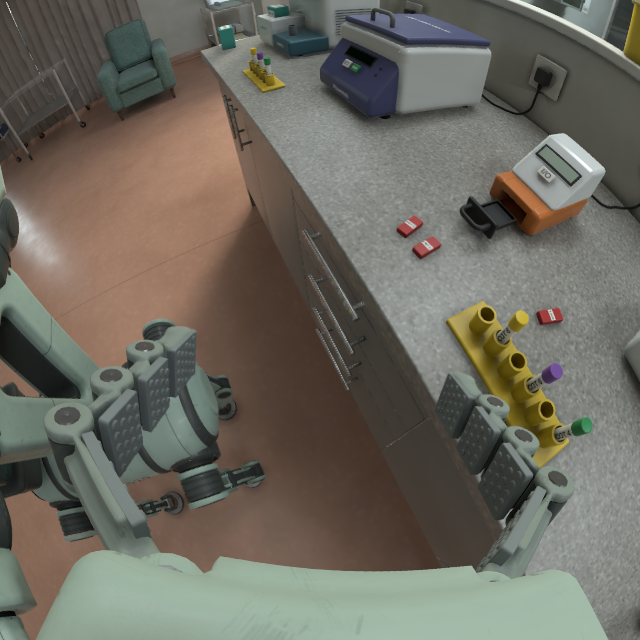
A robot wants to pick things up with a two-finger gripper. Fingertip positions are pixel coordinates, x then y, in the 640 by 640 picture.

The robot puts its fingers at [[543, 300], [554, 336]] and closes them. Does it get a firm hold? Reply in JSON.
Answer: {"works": true}

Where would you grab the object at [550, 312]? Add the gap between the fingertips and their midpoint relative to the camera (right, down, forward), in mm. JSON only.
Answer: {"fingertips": [[543, 304], [553, 332]], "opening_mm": 40, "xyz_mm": [292, -2, 355]}

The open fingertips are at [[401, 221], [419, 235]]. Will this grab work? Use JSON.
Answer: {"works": true}

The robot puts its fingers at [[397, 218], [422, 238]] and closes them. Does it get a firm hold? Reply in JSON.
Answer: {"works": true}

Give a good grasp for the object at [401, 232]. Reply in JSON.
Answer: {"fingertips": [[398, 219], [421, 237]]}

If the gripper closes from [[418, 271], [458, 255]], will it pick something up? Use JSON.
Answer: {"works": false, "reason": "misses"}

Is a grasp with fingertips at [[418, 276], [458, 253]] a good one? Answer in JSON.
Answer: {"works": false, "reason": "misses"}

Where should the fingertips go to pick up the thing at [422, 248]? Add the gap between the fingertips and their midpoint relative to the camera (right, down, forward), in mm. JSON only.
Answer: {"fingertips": [[416, 238], [436, 259]], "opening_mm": 40, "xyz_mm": [138, -92, 409]}

